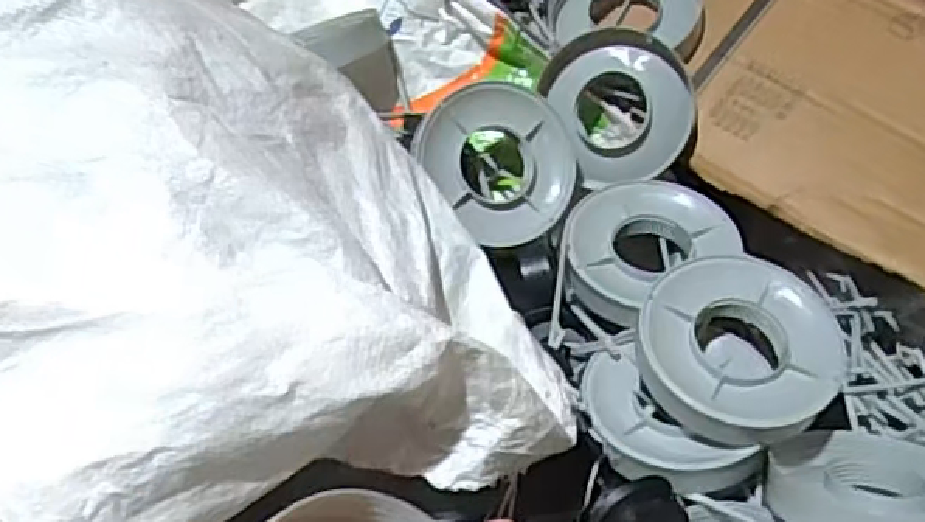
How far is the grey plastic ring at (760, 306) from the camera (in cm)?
69.2
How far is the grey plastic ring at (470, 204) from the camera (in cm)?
82.0
